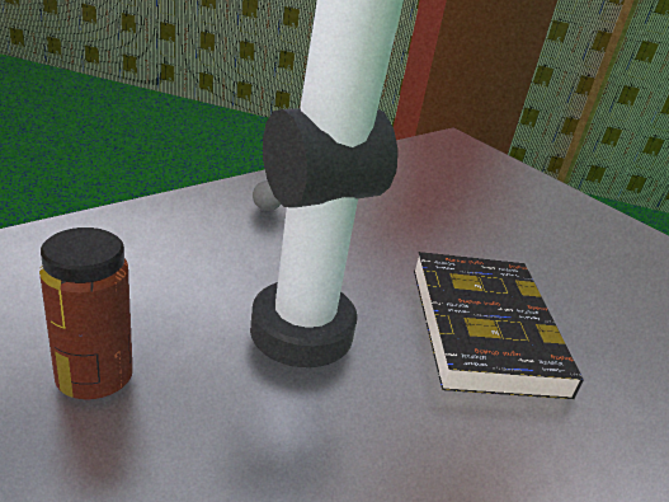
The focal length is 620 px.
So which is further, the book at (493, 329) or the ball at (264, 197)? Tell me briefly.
The ball, by depth.
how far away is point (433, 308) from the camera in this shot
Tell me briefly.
64.3 centimetres.
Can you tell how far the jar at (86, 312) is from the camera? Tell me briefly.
Around 46.3 centimetres.
